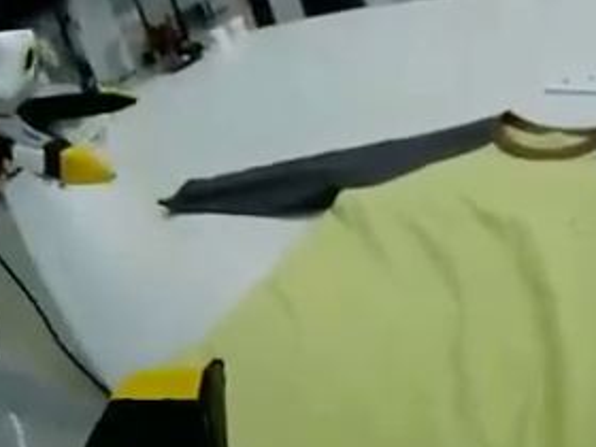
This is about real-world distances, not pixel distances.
Q: How far is the spot at pixel (577, 133) located from the spot at pixel (186, 103)? Reply in plain English.
A: It comes to 976 millimeters.
Q: How far back is the spot at pixel (186, 103) relative to the spot at pixel (75, 367), as seen by the camera? Reply in plain English.
A: That's about 695 millimeters.
Q: What distance is the spot at pixel (71, 47) from the camera at? Reply in plain English.
A: 5838 millimeters, roughly.
Q: From this vantage point, how far off is the spot at pixel (105, 45)? Reply in plain English.
A: The spot at pixel (105, 45) sits about 6136 millimeters away.
Q: The spot at pixel (577, 133) and the spot at pixel (88, 52): which is further from the camera? Reply in plain English.
A: The spot at pixel (88, 52) sits farther back.
